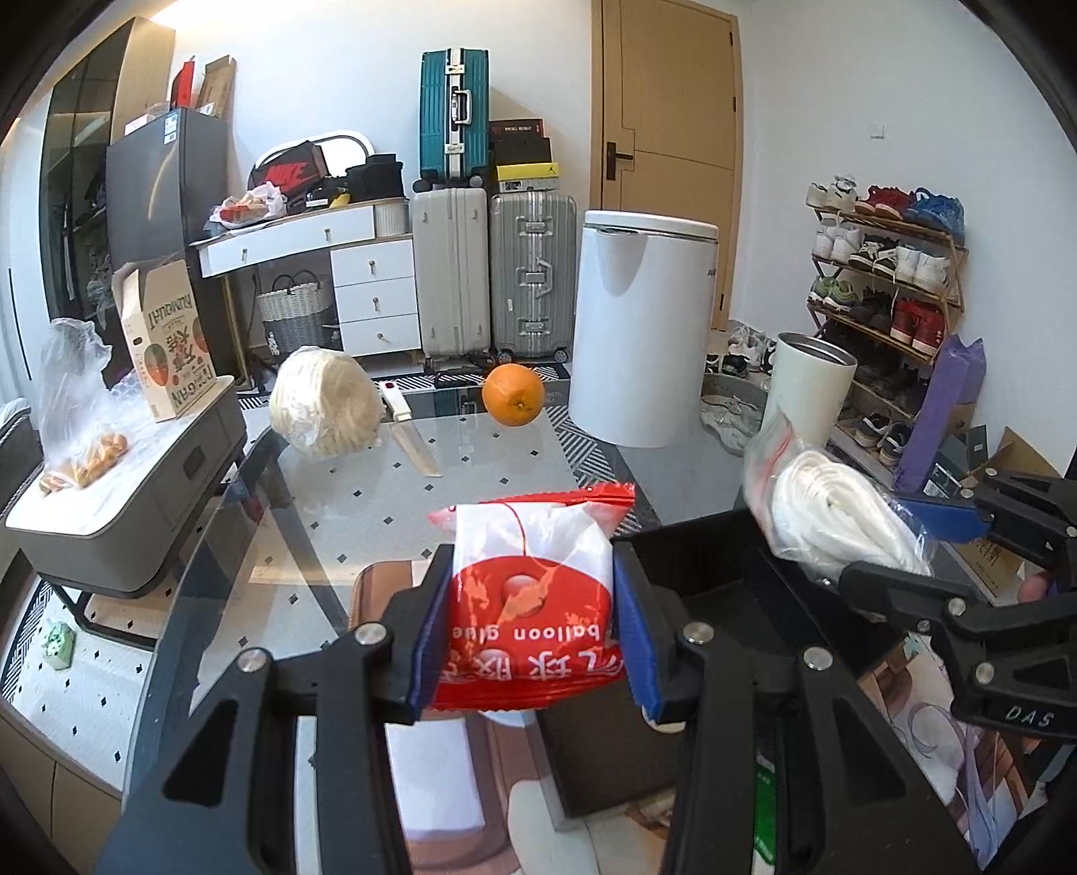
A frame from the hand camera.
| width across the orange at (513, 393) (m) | 0.06 |
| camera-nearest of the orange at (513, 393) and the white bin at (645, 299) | white bin |
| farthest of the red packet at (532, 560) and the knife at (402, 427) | knife |
